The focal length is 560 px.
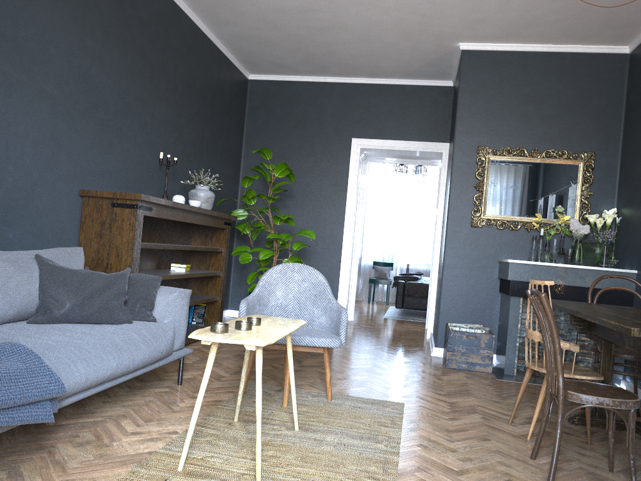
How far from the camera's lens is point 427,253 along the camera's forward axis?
35.8 feet

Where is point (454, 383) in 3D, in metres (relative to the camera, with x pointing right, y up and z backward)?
(1.00, -1.01, -4.16)

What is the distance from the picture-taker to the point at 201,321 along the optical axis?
5.34m

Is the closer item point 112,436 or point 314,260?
point 112,436

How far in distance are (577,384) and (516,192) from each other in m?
2.99

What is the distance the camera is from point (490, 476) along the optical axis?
2.39m

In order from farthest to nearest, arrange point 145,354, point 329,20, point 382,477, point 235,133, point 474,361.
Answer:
point 235,133 > point 329,20 > point 474,361 > point 145,354 > point 382,477

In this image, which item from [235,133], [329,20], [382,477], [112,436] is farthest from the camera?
[235,133]

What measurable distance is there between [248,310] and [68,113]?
1.72 meters

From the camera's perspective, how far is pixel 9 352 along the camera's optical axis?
2.04 metres

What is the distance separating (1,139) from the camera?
3.00 metres

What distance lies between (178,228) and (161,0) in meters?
1.95

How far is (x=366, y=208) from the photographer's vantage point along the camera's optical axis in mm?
11166

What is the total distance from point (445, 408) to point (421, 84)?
4.26 metres

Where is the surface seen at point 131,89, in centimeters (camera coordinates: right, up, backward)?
(-145, 122, -424)

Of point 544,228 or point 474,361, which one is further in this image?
point 544,228

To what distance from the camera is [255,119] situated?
270 inches

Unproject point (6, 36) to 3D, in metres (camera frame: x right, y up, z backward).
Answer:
(-1.68, 1.14, -2.98)

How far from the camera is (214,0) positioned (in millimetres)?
4846

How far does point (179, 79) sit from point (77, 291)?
2.84 m

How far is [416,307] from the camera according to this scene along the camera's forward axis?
322 inches

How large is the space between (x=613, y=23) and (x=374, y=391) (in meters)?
3.62

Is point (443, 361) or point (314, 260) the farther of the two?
point (314, 260)
